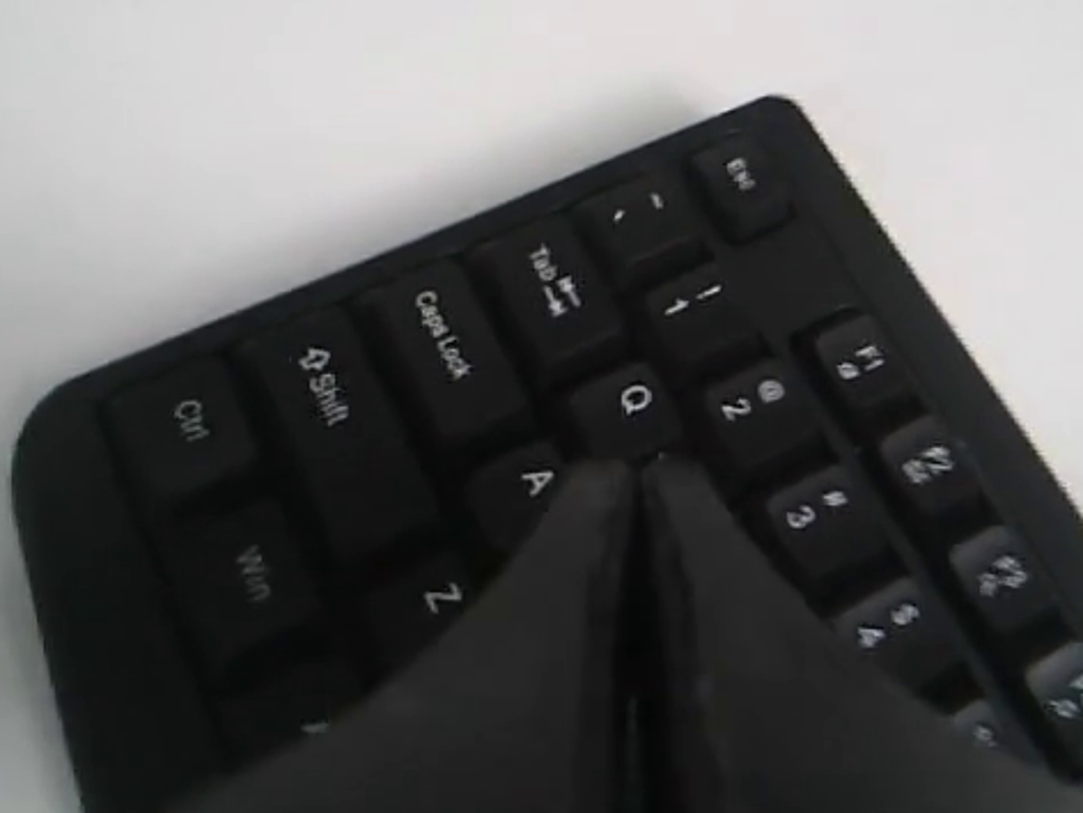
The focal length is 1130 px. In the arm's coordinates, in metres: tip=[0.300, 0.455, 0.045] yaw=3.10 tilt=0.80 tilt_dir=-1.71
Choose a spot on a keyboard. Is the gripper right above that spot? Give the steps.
Keyboard: pixel (267, 501)
Spot straight below the gripper: (579, 668)
Error right in the picture: about -0.047 m
Error up in the picture: about 0.019 m
Picture right, in the arm's axes = (cos(yaw), sin(yaw)) = (cos(3.10), sin(3.10)) = (-0.999, 0.042)
Picture up, in the arm's axes = (-sin(yaw), cos(yaw)) = (-0.042, -0.999)
Move = error right * picture right + error up * picture up = -0.047 * (-0.999, 0.042) + 0.019 * (-0.042, -0.999) = (0.046, -0.021) m
Goal = tip + move = (0.300, 0.455) + (0.046, -0.021) = (0.346, 0.434) m
Distance to move = sqrt(0.046^2 + (-0.021)^2) = 0.051 m
Lined up (within 0.02 m)? 0.051 >= 0.02, so no
